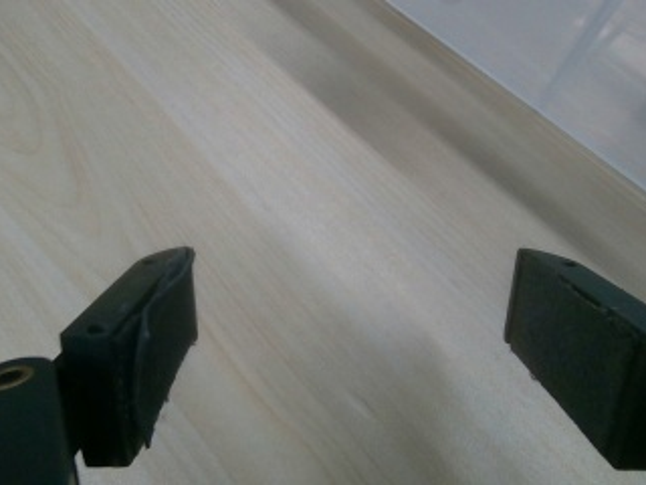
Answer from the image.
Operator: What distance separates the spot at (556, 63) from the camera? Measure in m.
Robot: 0.176 meters.
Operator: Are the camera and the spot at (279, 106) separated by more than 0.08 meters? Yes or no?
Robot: Yes.
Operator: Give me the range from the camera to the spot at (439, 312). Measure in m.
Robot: 0.138 meters.
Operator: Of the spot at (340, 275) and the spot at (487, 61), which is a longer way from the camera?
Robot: The spot at (487, 61).
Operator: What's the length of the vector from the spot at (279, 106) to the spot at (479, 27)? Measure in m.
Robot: 0.091 meters.
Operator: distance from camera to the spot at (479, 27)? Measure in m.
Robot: 0.184 meters.
